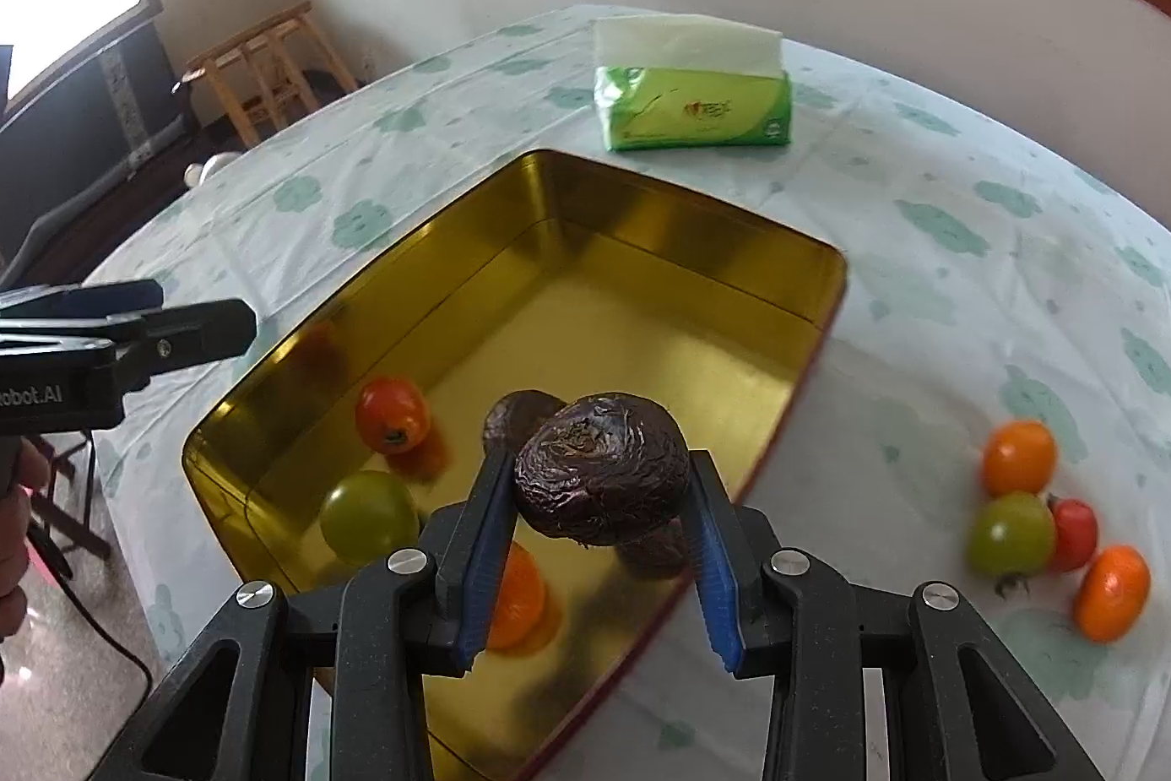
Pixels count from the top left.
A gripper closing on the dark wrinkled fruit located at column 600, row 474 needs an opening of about 3.7 centimetres.
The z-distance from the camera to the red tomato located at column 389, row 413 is 19.0 centimetres.
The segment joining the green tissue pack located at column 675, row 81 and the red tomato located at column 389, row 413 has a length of 27.0 centimetres.
